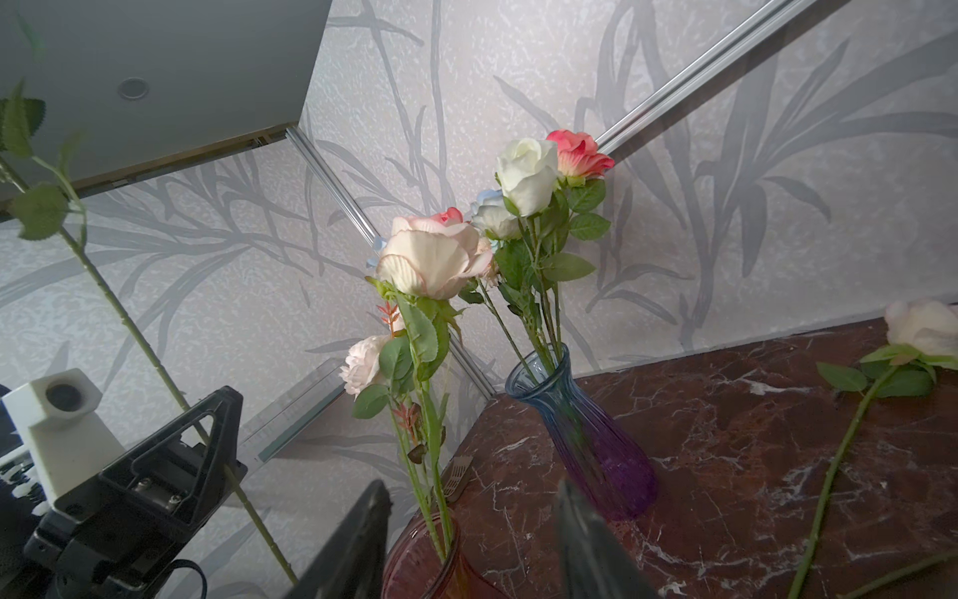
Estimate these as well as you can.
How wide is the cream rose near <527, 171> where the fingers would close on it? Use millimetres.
Something like 46 mm.
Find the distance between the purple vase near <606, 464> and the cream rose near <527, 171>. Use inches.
roughly 14.5 in
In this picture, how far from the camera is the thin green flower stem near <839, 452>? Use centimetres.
Roughly 35.0 cm.
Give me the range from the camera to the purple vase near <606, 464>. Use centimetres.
About 43.8 cm.
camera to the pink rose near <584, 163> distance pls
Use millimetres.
412 mm, roughly.
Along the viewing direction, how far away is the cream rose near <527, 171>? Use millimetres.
It's roughly 261 mm from the lens.
